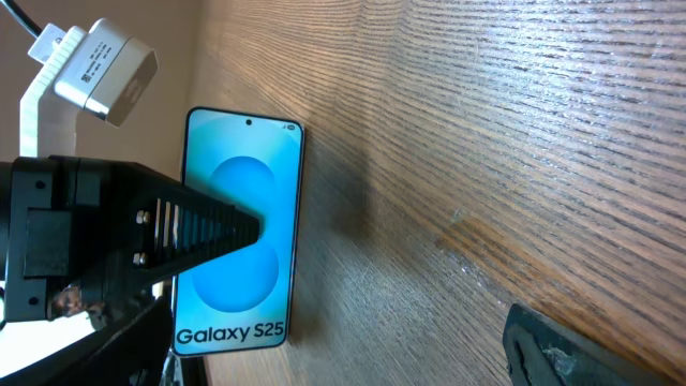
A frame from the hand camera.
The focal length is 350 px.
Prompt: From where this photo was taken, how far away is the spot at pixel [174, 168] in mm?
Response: 785

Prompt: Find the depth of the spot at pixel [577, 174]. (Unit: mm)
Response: 86

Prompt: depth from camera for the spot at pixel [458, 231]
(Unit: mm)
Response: 116

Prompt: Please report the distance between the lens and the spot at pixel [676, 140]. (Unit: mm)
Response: 71

